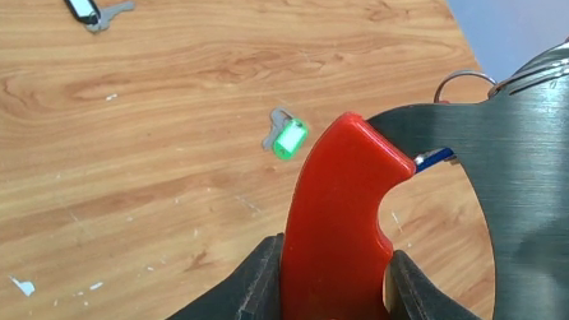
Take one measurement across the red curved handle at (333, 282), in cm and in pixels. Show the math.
Real size ≈ 2.4 cm
Edge pixels: (281, 278), (381, 286)
Apparent size = √((381 - 281)² + (286 - 278)²) = 100 px
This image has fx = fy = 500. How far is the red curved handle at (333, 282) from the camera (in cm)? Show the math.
Depth = focal length × real size / apparent size = 500 × 2.4 / 100 = 12.0 cm
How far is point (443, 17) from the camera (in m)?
0.726
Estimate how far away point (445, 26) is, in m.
0.719
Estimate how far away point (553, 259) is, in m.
0.115
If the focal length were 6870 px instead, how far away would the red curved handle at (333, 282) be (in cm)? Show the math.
Depth = focal length × real size / apparent size = 6870 × 2.4 / 100 = 164.9 cm
